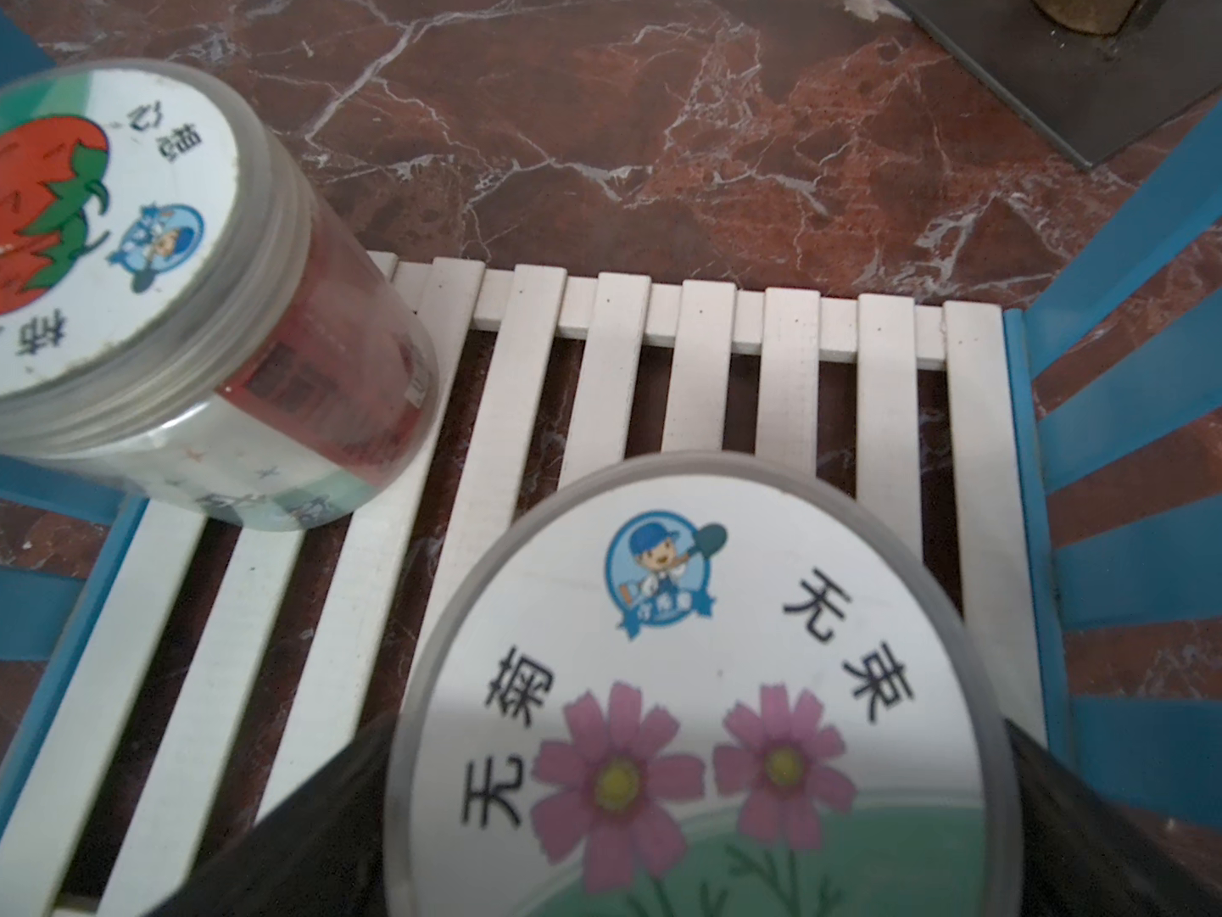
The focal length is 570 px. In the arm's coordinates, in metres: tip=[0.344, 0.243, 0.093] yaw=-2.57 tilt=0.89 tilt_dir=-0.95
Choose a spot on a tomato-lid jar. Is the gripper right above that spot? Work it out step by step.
Tomato-lid jar: at (157, 332)
Spot straight below the gripper: (693, 739)
Gap right in the picture ≈ -0.095 m
Gap up in the picture ≈ 0.060 m
Picture right, in the arm's axes = (cos(yaw), sin(yaw)) = (cos(-2.57), sin(-2.57)) = (-0.841, -0.541)
Picture up, in the arm's axes = (-sin(yaw), cos(yaw)) = (0.541, -0.841)
Move = gap right × picture right + gap up × picture up = -0.095 × (-0.841, -0.541) + 0.060 × (0.541, -0.841) = (0.112, 0.001) m
Target = tip + move = (0.344, 0.243) + (0.112, 0.001) = (0.456, 0.244) m
Distance to move = √(0.112² + 0.001²) = 0.112 m
Lined up (within 0.02 m)? 0.112 ≥ 0.02, so no
